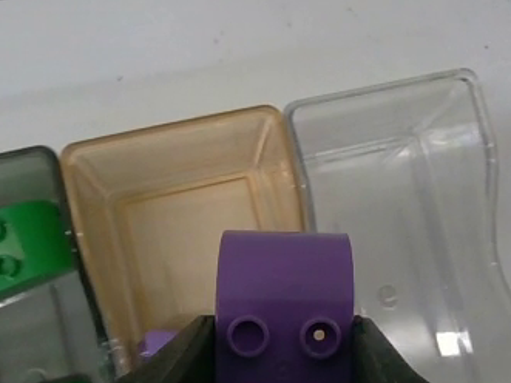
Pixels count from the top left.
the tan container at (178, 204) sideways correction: left: 5.4 centimetres
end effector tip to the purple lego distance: 1.2 centimetres
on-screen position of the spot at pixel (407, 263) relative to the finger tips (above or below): above
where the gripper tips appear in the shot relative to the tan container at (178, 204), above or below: below
